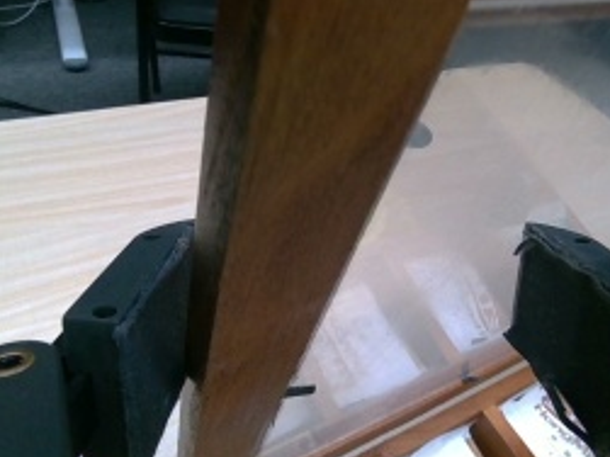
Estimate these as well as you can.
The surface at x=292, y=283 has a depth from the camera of 7.0 cm.
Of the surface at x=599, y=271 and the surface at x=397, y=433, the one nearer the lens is the surface at x=599, y=271.
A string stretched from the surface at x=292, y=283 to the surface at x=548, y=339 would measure 4.4 cm.
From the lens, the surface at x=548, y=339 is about 8.3 cm away.
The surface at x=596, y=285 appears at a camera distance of 7.4 cm.
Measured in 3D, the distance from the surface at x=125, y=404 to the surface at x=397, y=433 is 16.1 cm.
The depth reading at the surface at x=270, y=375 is 9.1 cm.
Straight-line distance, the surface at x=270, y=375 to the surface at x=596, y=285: 5.3 cm.
